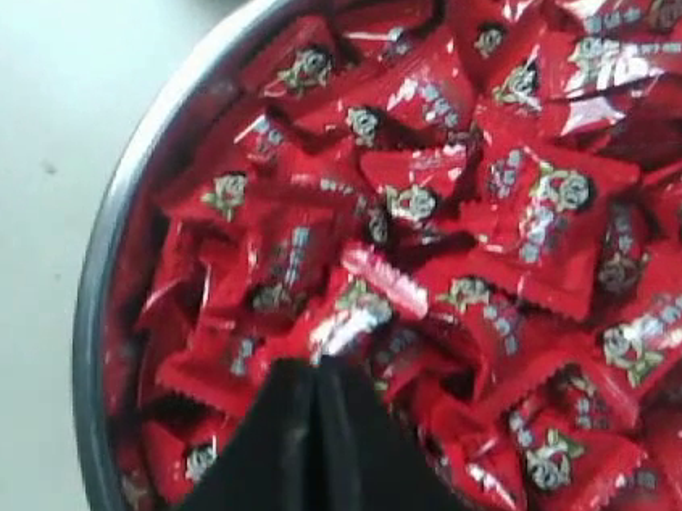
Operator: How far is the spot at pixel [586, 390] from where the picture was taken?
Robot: The range from the camera to the spot at pixel [586, 390] is 0.213 m.
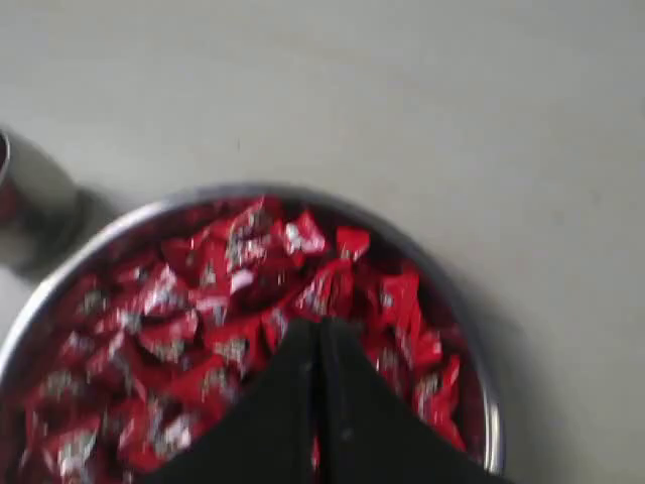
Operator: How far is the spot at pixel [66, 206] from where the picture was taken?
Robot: The range from the camera to the spot at pixel [66, 206] is 0.277 m.
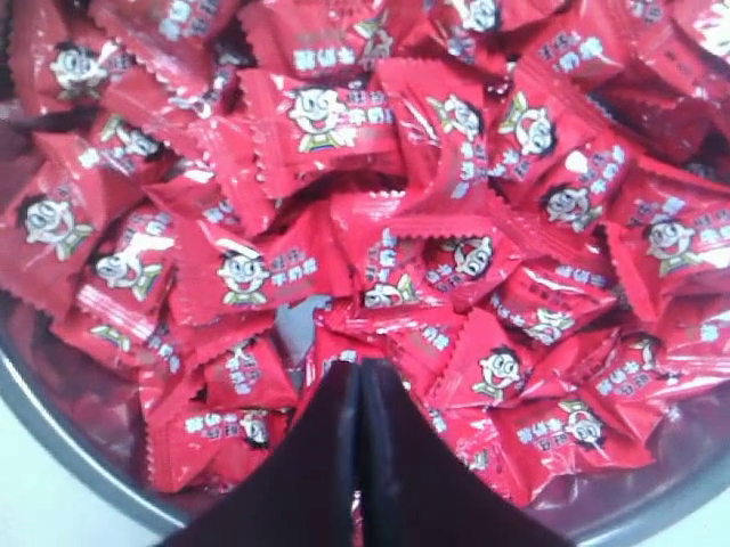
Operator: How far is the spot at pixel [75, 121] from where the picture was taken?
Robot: The range from the camera to the spot at pixel [75, 121] is 0.139 m.
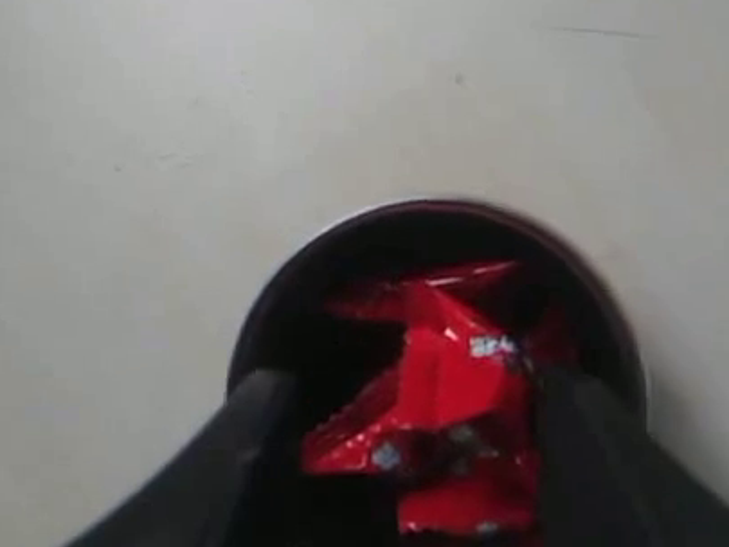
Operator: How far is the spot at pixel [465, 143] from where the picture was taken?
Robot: The range from the camera to the spot at pixel [465, 143] is 0.219 m.
